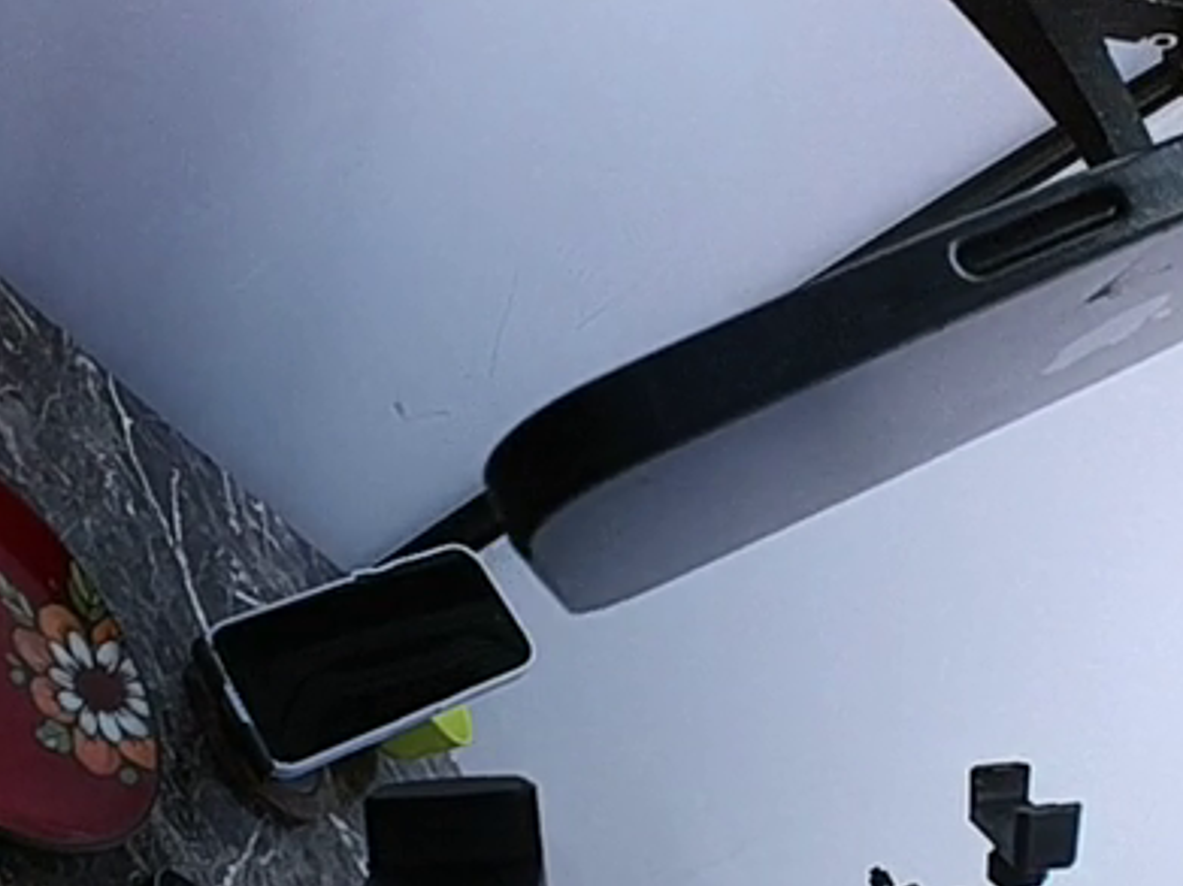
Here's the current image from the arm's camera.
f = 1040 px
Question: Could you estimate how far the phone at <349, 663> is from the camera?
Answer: Roughly 0.458 m.

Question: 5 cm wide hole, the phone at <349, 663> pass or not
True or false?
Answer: False.

